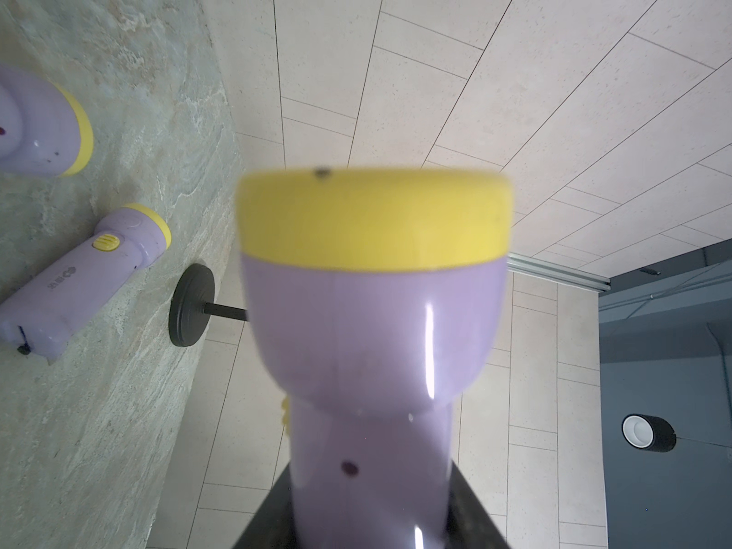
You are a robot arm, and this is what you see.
Looking at pixel (636, 50) and pixel (374, 133), the camera sits closer to pixel (636, 50).
Looking at pixel (578, 141) and pixel (88, 474), the camera sits closer to pixel (88, 474).
Looking at pixel (648, 68) and pixel (265, 530), the camera sits closer to pixel (265, 530).
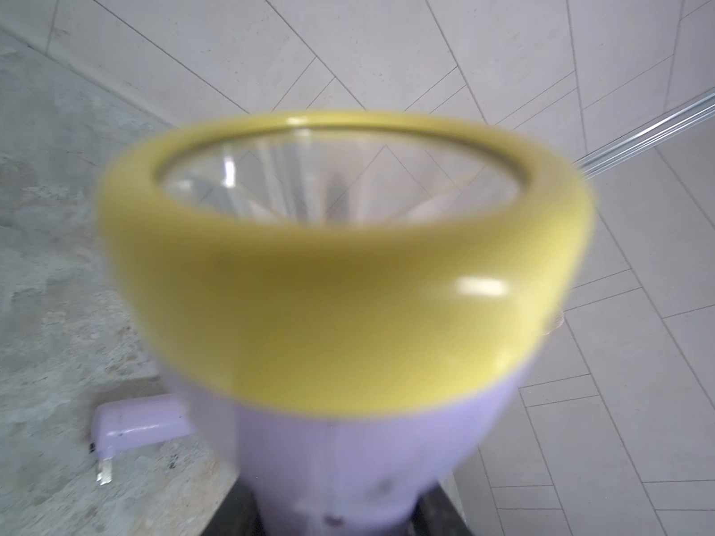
Looking at pixel (621, 480) and pixel (394, 49), the camera sits closer to pixel (394, 49).
Looking at pixel (487, 431) and pixel (549, 127), the camera sits closer to pixel (549, 127).
Looking at pixel (606, 270) and pixel (406, 77), the camera sits closer to pixel (406, 77).
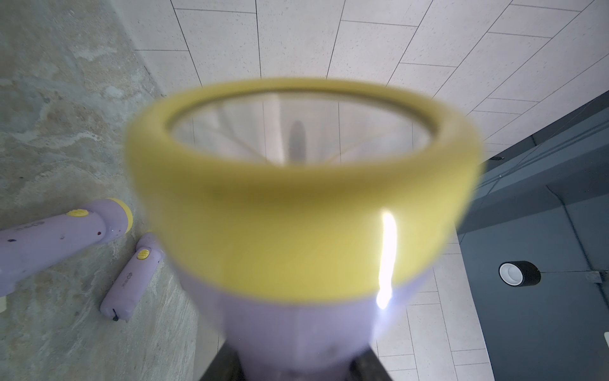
Looking at pixel (95, 316) and pixel (443, 316), the camera sits closer to pixel (95, 316).
Looking at pixel (75, 31) and pixel (413, 362), the camera sits closer to pixel (75, 31).
Looking at pixel (426, 321) and pixel (51, 92), the camera sits closer to pixel (51, 92).
